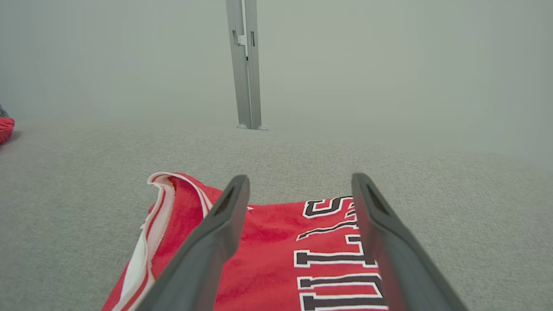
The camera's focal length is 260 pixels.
Please give distance of the spot at pixel (95, 15) from the spot at pixel (344, 306). In meters, please. No need to be exact. Format: JSON
Answer:
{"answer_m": 0.95}
How much greater is the camera distance to the spot at pixel (95, 15) than to the spot at pixel (103, 209)? In meters, please. No need to be exact. Format: JSON
Answer:
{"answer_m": 0.47}
Is the spot at pixel (449, 207) located more distant from the camera compared to the spot at pixel (344, 306)? Format: JSON
Answer:
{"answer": true}
Distance of the spot at pixel (49, 156) from the lens? In meters, please. No need to be exact. Format: JSON
Answer:
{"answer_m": 0.39}
Does the gap between the lens and the spot at pixel (430, 270) exceed 0.14 metres? Format: JSON
Answer:
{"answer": false}
